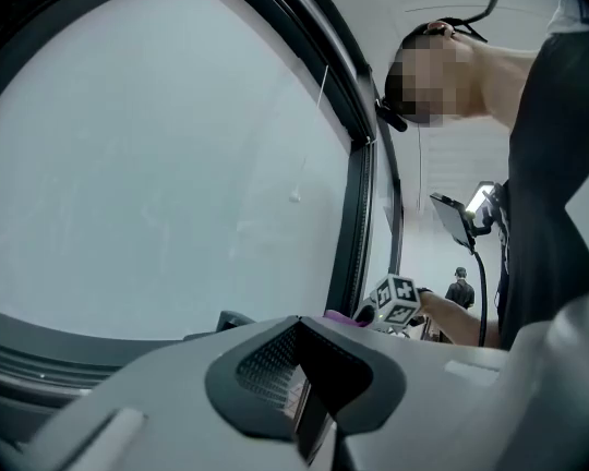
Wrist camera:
From this vantage point, how far off is the spot at pixel x=334, y=168?
Answer:
About 22.7 inches from the camera.
The spot at pixel x=231, y=99 or the spot at pixel x=395, y=137: which one is nearer the camera?
Answer:
The spot at pixel x=231, y=99.
how far away is the spot at pixel x=244, y=124 from the camera in this shot
Answer:
Looks like 10.8 inches.
Quick one: the spot at pixel x=423, y=273 or the spot at pixel x=440, y=156, which is farther out from the camera?
Answer:
The spot at pixel x=423, y=273 lies farther out.
How far back from the lens is the spot at pixel x=316, y=309?
Answer:
Depth: 20.9 inches.
